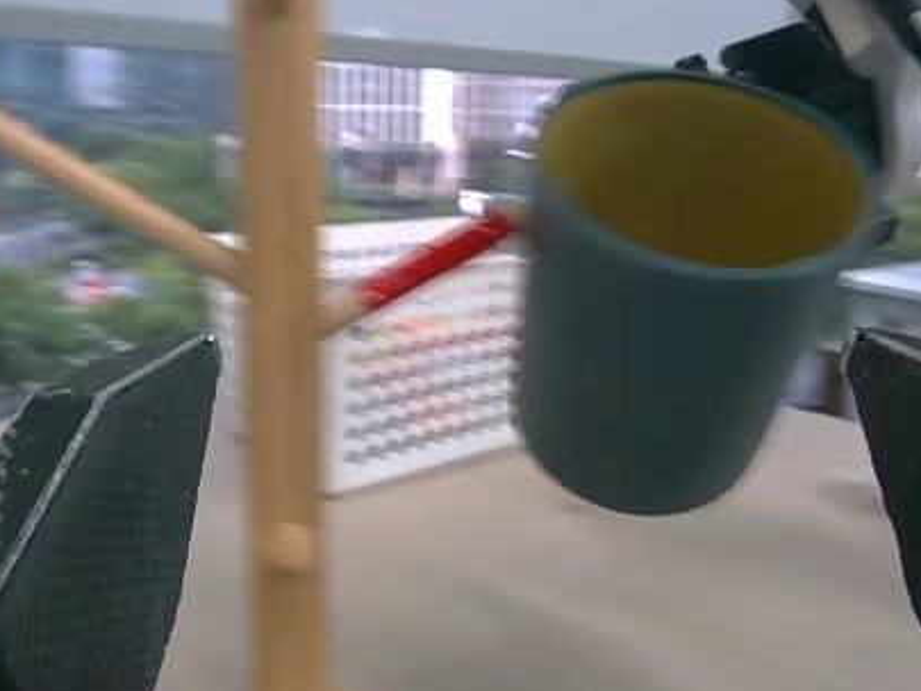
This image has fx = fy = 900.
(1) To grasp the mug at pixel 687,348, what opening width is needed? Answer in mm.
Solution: Probably around 72 mm.
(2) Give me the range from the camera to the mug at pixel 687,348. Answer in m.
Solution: Looks like 0.207 m.
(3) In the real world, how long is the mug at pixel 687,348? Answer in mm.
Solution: It's 119 mm long.
